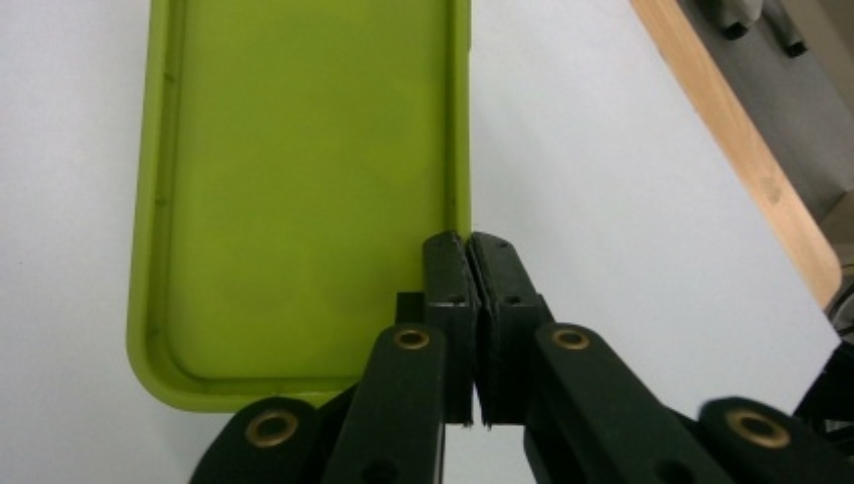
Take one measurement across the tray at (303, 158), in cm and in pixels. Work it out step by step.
True size ≈ 6.5 cm
Edge pixels: (137, 205), (468, 205)
Size in the image = 468 − 137 = 331 px
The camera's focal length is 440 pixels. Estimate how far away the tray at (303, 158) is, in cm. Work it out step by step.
Distance = focal length × true size ÷ size in the image = 440 × 6.5 ÷ 331 = 8.6 cm
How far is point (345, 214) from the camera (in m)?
0.09
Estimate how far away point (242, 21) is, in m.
0.09
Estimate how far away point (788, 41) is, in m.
1.63
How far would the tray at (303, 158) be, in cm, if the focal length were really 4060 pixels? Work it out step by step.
Distance = focal length × true size ÷ size in the image = 4060 × 6.5 ÷ 331 = 79.7 cm
